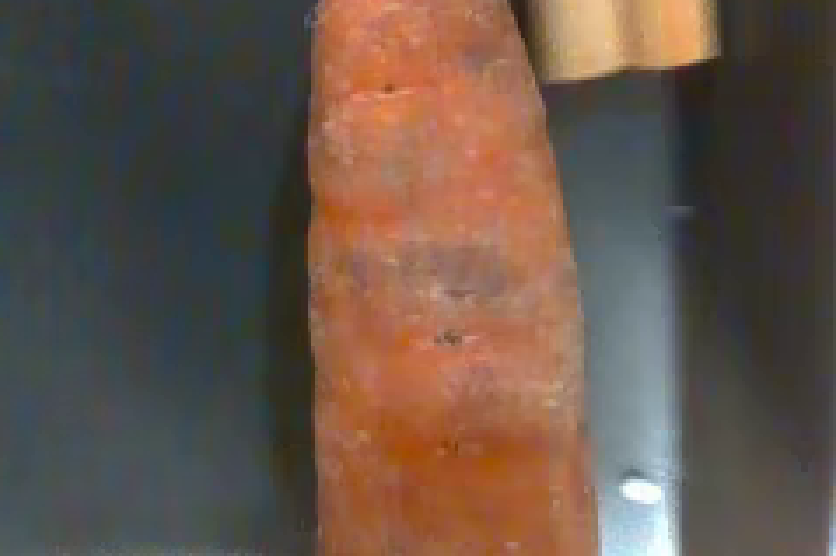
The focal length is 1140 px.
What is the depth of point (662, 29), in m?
0.098
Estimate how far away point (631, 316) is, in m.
0.109
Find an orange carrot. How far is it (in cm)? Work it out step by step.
Location: (449, 323)
Endpoints: (316, 371), (581, 363)
Size in the image = sqrt((581 - 316)^2 + (371 - 363)^2) = 265 px
True size: about 2.0 cm
Distance from the camera = focal length * true size / size in the image = 1140 * 2.0 / 265 = 8.6 cm
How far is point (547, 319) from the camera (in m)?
0.085
